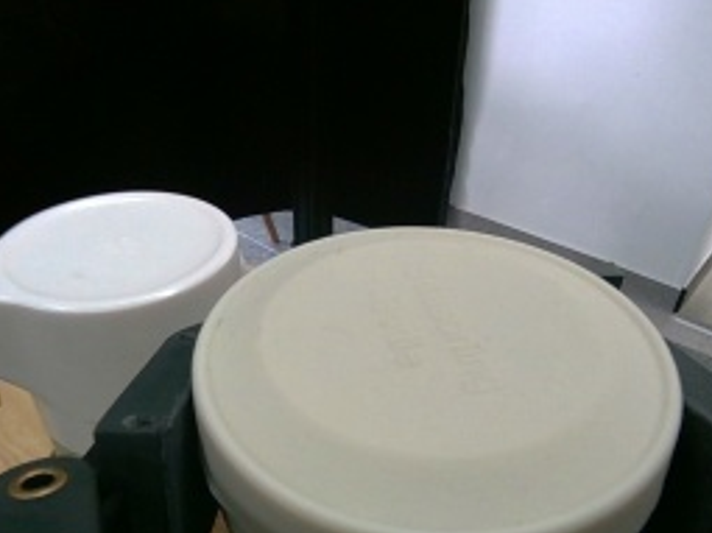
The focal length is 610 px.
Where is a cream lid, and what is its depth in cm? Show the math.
Location: (436, 389)
Endpoints: (196, 385), (677, 385)
Span in pixels = 677 - 196 = 481 px
True span: about 5.6 cm
Depth = focal length * true span / span in pixels = 610 * 5.6 / 481 = 7.1 cm
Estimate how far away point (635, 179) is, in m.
1.681
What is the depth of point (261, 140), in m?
1.307
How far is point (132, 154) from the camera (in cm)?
112.2
